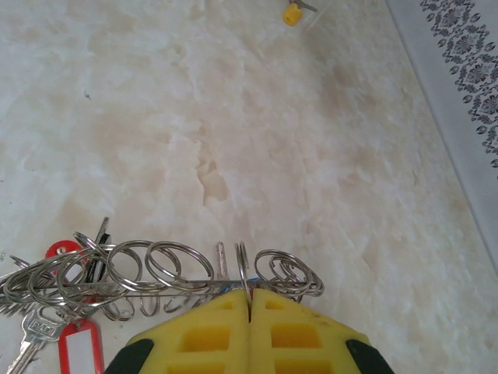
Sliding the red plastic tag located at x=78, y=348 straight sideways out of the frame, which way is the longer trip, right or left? Right
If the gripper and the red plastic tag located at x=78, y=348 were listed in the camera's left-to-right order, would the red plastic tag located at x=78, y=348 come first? Yes
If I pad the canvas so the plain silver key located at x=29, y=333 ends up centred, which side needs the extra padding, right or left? Left
